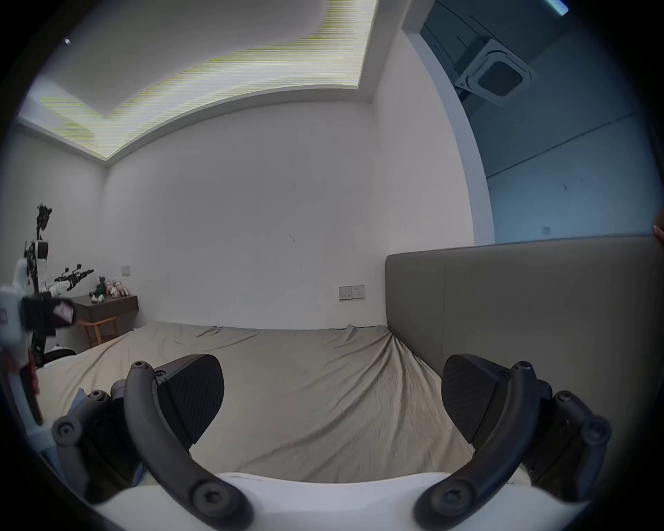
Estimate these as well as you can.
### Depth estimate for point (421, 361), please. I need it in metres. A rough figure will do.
0.8 metres

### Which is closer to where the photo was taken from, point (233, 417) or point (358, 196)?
Point (233, 417)

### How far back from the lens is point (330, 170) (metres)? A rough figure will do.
1.3 metres

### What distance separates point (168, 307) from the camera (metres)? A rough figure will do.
1.3 metres

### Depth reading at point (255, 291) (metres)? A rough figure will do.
1.3 metres

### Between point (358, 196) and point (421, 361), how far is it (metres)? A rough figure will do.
1.1 metres

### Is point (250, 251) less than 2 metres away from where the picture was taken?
Yes

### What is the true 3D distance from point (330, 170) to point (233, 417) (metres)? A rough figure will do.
1.5 metres

